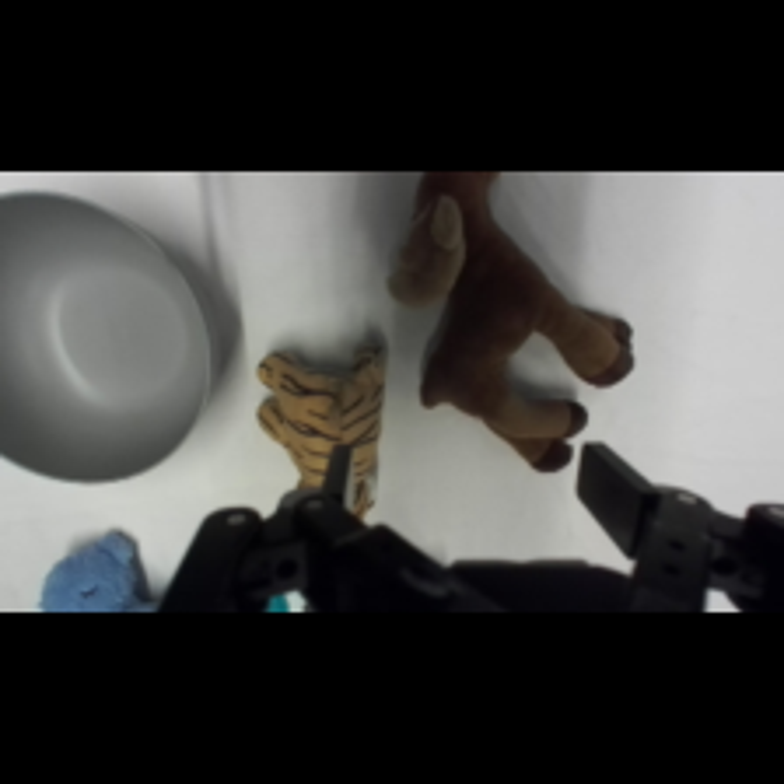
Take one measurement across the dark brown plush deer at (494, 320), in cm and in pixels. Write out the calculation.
Physical size ≈ 10.1 cm
Edges: (422, 384), (545, 276)
Apparent size = √((545 - 422)² + (384 - 276)²) = 164 px
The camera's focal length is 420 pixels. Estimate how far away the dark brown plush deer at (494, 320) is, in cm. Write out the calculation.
Distance from the camera = focal length × physical size / apparent size = 420 × 10.1 / 164 = 25.9 cm
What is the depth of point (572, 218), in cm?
28.6
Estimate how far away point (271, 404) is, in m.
0.304
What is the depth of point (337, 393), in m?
0.252
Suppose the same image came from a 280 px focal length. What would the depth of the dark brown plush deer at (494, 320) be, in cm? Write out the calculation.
Distance from the camera = focal length × physical size / apparent size = 280 × 10.1 / 164 = 17.2 cm
